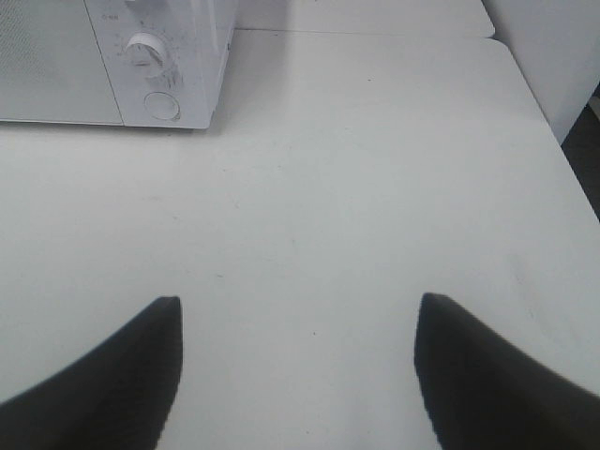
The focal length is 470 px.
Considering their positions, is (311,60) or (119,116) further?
(311,60)

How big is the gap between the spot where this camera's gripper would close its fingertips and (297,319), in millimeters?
275

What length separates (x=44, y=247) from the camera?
1.404 ft

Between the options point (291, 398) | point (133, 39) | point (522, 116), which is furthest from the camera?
point (522, 116)

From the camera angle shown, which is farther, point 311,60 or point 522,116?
point 311,60

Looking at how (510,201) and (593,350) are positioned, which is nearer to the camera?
(593,350)

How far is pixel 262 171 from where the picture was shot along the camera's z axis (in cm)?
49.9

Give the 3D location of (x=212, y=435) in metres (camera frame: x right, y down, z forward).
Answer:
(-0.061, 0.160, 0.330)

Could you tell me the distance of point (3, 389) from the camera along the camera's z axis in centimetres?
34.6

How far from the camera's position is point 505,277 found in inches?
16.66

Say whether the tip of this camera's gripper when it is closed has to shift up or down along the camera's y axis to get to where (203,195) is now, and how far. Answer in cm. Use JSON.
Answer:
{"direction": "up", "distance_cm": 4.3}

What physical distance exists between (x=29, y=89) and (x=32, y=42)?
0.058 metres

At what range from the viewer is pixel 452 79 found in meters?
0.623

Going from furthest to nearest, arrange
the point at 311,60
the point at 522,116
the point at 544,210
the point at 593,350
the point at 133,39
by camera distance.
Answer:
the point at 311,60, the point at 522,116, the point at 544,210, the point at 133,39, the point at 593,350

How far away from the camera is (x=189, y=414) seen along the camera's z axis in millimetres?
339

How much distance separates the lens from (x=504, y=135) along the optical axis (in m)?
0.552

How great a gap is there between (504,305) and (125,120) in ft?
1.374

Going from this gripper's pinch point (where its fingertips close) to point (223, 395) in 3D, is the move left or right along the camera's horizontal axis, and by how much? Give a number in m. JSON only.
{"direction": "left", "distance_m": 0.056}

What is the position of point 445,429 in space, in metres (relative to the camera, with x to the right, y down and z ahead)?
(0.032, 0.049, 0.103)

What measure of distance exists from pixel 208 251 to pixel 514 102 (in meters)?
0.427

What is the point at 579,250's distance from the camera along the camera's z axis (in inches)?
17.57

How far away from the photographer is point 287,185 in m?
0.487

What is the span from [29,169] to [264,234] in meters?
0.260

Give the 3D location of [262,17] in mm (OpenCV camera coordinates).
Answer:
(-55, -287, 712)

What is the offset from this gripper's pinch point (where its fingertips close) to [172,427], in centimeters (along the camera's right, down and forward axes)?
(-8.9, 12.5, 21.2)

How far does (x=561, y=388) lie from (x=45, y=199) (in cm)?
48.8

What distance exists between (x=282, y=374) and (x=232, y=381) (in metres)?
0.038
